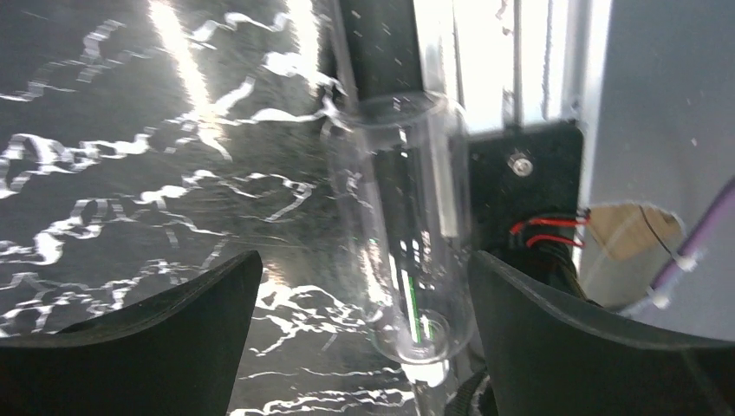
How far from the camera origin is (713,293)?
0.25 metres

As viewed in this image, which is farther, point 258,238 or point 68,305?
point 68,305

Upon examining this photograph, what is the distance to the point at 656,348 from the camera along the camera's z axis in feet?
0.18

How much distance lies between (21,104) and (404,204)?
226 mm

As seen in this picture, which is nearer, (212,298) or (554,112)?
(212,298)

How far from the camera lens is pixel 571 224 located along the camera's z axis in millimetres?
228

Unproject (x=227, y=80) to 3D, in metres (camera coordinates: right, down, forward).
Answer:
(-0.074, -0.070, 0.197)

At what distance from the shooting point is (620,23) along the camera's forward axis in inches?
6.87

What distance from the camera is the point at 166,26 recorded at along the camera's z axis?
185 mm

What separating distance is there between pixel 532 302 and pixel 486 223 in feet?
0.46

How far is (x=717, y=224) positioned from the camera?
0.736 feet

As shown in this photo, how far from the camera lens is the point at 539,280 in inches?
7.85

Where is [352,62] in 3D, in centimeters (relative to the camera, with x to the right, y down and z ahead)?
(-0.8, -7.6, 19.0)

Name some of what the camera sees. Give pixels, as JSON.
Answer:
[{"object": "clear bottle", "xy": [407, 217]}]

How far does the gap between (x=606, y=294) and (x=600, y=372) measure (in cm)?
23.2

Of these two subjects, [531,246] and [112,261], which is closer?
[531,246]

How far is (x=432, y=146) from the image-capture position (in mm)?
209

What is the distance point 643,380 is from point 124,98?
247 millimetres
